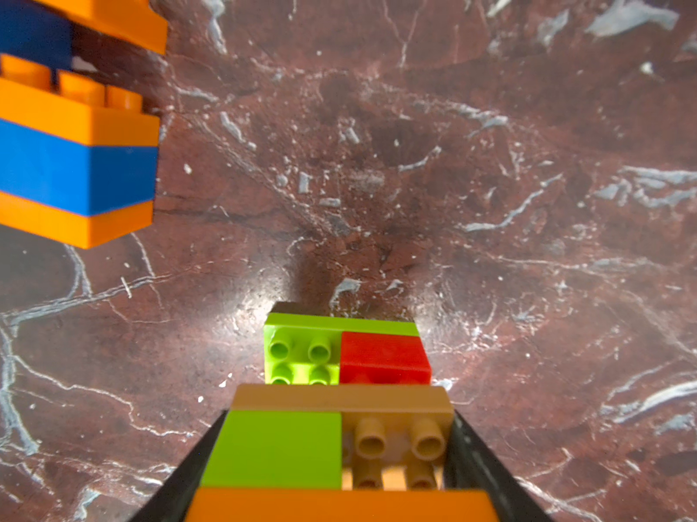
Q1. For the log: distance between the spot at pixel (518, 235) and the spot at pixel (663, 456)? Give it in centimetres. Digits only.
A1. 13.6

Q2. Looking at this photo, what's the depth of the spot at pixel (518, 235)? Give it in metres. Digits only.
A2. 0.116

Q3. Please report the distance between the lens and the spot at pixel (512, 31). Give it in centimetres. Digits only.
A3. 9.4

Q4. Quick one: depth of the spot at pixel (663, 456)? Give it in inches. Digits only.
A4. 5.9

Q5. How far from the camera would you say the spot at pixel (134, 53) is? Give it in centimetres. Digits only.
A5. 9.6

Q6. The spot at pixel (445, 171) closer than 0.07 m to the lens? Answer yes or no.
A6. no

